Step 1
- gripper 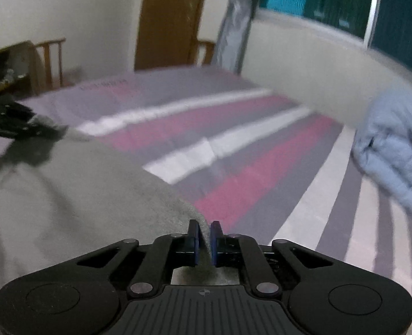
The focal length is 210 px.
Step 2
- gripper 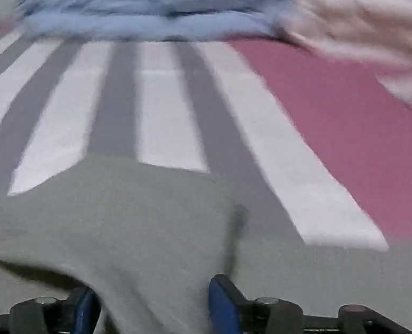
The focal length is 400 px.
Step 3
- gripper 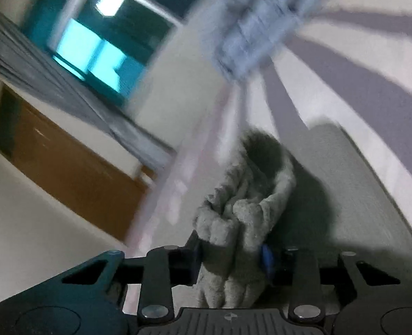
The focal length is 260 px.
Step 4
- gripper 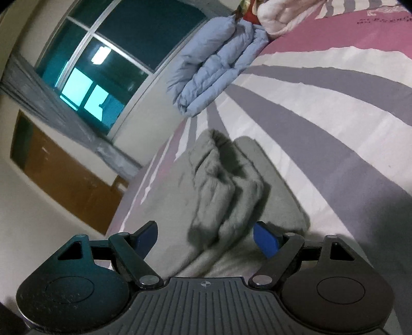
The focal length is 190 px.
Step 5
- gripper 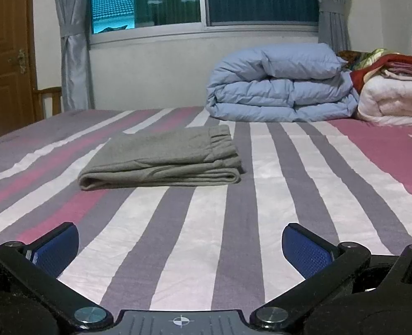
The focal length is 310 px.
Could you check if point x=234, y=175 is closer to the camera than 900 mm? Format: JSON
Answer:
{"result": true}
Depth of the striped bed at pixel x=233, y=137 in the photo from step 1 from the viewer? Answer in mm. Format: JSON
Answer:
{"result_mm": 426}
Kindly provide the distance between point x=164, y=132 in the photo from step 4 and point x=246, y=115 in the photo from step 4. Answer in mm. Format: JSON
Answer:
{"result_mm": 1497}
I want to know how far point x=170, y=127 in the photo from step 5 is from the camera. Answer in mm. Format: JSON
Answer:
{"result_mm": 1004}
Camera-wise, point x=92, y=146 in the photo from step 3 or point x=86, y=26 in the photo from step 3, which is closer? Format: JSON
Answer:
{"result": "point x=86, y=26 in the photo from step 3"}
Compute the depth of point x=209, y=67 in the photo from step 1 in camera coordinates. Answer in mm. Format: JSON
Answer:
{"result_mm": 1018}
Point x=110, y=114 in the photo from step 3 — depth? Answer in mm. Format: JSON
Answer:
{"result_mm": 1799}
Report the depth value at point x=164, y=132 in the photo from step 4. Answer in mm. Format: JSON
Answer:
{"result_mm": 1755}
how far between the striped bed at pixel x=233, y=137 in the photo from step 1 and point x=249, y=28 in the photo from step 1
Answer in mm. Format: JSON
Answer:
{"result_mm": 1228}
